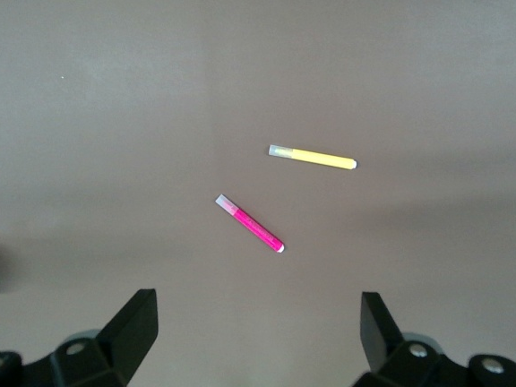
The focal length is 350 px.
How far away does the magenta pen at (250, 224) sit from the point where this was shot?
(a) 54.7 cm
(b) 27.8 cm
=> (a) 54.7 cm
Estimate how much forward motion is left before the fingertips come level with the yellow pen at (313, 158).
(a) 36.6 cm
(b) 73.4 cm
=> (a) 36.6 cm
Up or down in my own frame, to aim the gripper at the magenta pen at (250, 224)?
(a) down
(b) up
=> (a) down
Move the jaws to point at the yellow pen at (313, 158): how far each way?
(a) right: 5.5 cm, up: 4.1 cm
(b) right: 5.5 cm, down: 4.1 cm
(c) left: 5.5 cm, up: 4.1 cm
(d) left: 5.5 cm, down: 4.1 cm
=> (a) right: 5.5 cm, up: 4.1 cm
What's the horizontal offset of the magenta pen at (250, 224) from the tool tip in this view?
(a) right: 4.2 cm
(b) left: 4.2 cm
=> (b) left: 4.2 cm
